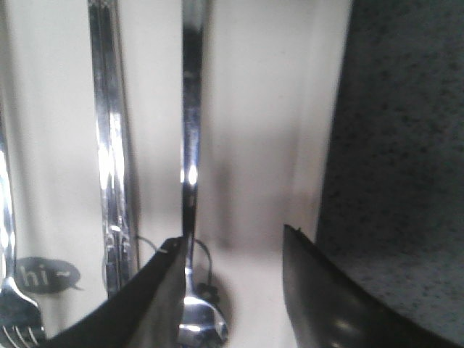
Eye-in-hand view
- The metal utensil handle at pixel (110, 105) within 0.04 m of the fingers' ends?
A. No B. Yes
- A.
- how much further forward from the fingertips to the spoon at pixel (204, 326)
A. 0.029 m B. 0.045 m
- A.
- What move in the plane perpendicular to the gripper's axis makes the tool tip face the fork at pixel (22, 331) head-on?
A. 0.094 m to the left and 0.052 m up B. 0.094 m to the right and 0.052 m up C. 0.094 m to the left and 0.052 m down D. 0.094 m to the right and 0.052 m down
- C.
- How far do the fingertips need to slide left or right to match up with the spoon at pixel (204, 326)?
- 0.015 m to the left.
- In the gripper's frame of reference, is the spoon at pixel (204, 326) up or down from the jaws' axis, and how much?
A. 0.055 m down B. 0.055 m up
- A.
- how much further does the gripper need to advance to be level with the fork at pixel (22, 331)
A. 0.052 m B. 0.023 m C. 0.035 m
- B.
